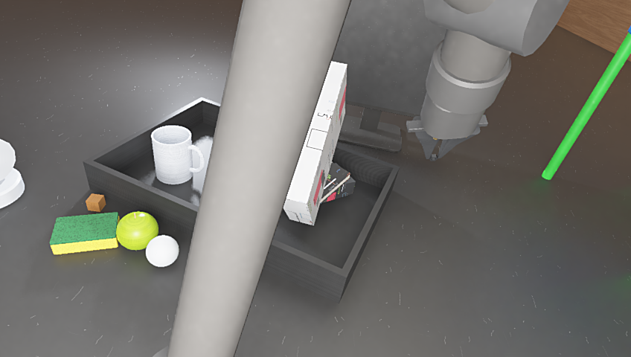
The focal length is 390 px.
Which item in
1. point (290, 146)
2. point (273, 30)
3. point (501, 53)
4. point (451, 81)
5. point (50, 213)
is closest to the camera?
point (273, 30)

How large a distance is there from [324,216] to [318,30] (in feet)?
2.32

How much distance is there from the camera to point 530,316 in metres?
0.75

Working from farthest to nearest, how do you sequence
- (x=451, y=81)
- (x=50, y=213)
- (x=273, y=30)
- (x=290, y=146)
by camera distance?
(x=50, y=213), (x=451, y=81), (x=290, y=146), (x=273, y=30)

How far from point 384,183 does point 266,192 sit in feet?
2.57

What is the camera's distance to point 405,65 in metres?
1.10

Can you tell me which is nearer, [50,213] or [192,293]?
[192,293]

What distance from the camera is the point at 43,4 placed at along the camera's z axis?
1799 mm

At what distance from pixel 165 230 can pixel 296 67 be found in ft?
2.21

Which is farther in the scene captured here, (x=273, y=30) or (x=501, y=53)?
(x=501, y=53)

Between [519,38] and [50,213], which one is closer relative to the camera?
[519,38]

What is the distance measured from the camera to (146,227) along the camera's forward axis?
715 millimetres

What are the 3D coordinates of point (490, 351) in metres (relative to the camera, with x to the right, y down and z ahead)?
(0.307, 0.303, 0.676)

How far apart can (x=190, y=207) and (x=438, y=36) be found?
77.9cm

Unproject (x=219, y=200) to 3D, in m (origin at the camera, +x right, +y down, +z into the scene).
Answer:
(-0.062, 0.014, 0.250)

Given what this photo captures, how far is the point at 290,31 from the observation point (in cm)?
20.1

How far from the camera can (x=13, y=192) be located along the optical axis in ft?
2.57

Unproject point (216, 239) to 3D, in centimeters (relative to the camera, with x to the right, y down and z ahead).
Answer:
(-6.7, 4.2, 26.2)

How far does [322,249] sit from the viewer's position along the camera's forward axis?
808mm

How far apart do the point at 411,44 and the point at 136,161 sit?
783mm

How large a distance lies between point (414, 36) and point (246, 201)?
949 millimetres

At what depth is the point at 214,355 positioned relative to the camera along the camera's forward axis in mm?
314

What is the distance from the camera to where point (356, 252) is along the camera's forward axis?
71.6 centimetres
